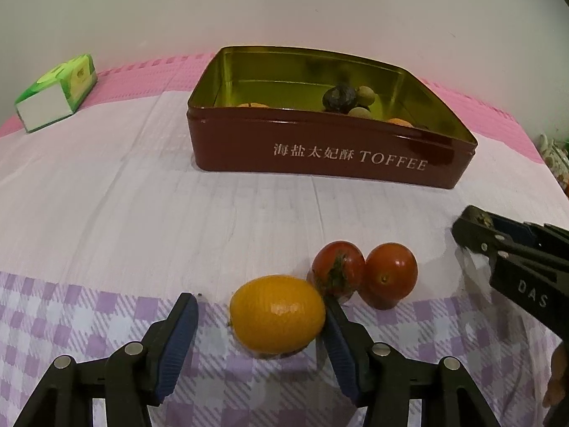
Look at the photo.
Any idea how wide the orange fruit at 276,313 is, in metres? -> 0.038
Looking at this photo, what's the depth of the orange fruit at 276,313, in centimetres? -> 9.2
